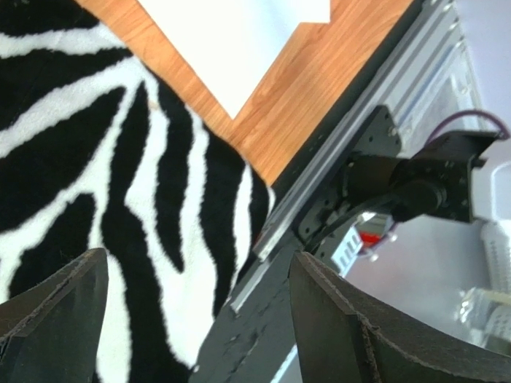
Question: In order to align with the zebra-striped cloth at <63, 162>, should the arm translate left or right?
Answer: Going by the photo, left.

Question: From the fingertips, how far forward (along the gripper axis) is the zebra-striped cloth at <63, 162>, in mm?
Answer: That'd be 115 mm.

